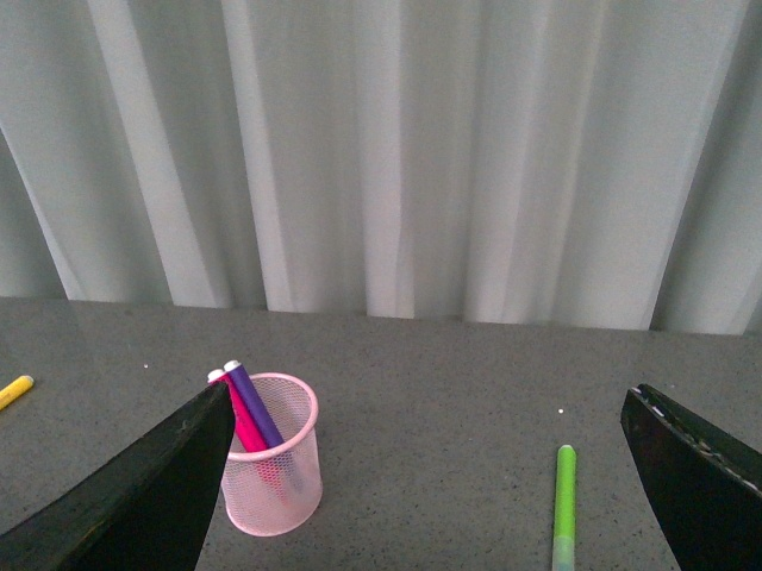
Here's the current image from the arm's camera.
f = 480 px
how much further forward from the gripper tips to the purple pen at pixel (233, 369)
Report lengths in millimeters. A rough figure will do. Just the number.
213
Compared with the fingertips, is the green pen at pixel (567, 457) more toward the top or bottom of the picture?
bottom
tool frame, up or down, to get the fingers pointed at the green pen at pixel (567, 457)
down
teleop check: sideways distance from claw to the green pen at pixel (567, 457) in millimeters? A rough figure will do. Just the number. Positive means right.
157
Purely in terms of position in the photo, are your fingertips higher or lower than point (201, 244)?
lower
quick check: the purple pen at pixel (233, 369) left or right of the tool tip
left
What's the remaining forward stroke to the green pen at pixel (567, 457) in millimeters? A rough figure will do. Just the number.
215
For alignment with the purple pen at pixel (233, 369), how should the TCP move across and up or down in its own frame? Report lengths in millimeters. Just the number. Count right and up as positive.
-124, -168
